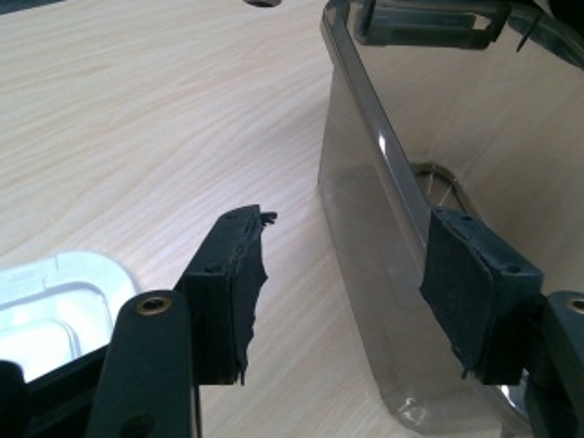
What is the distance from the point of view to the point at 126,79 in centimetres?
34.6

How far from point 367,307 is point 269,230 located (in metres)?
0.084

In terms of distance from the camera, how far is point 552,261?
29.1 cm

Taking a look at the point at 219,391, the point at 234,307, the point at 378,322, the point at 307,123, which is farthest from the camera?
the point at 307,123

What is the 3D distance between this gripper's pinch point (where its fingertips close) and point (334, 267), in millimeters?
154

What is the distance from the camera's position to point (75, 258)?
23.2 cm

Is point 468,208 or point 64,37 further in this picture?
point 64,37

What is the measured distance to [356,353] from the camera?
0.760 feet

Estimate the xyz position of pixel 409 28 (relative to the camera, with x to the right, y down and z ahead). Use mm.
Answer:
(65, -105, 213)

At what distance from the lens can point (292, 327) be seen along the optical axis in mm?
236

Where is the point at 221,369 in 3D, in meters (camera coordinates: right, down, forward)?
(-0.014, 0.029, 0.078)

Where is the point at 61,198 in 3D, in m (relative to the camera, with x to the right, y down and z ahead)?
(-0.153, -0.014, 0.268)

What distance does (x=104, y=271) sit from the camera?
0.230 m

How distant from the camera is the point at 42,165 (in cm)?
28.2

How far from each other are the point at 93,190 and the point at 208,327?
9.28 inches

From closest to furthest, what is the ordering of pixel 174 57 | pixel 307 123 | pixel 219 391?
pixel 219 391 < pixel 307 123 < pixel 174 57

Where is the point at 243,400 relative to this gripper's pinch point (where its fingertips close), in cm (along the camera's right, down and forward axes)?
(-4.1, 9.0, 9.8)

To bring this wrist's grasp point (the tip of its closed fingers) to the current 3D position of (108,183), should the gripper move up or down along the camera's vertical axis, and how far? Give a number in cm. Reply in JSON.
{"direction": "up", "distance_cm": 3.1}

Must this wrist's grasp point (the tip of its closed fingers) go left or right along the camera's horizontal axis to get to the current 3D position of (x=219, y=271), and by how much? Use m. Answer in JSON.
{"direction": "left", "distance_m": 0.029}

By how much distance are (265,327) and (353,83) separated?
5.69 inches

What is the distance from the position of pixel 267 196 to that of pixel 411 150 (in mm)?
131

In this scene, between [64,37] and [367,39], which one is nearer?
[367,39]

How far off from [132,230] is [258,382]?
12.6 centimetres

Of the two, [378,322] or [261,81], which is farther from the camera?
[261,81]

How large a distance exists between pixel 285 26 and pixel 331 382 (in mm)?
370

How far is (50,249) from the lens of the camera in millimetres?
246

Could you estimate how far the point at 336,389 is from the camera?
0.218 metres
